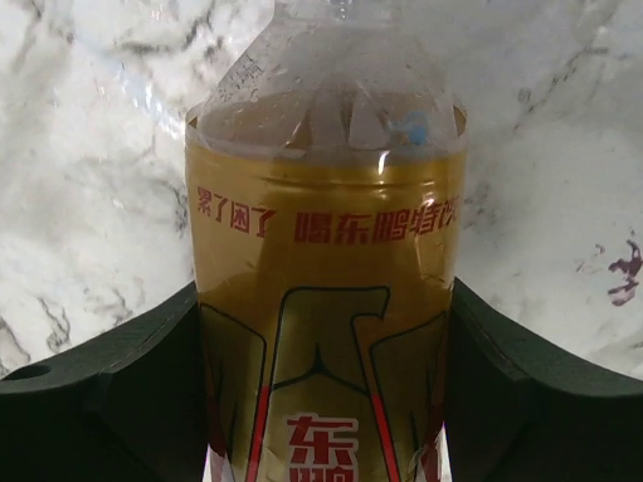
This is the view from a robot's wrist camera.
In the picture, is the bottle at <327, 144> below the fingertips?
No.
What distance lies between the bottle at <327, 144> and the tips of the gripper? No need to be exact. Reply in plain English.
Close to 7 cm.
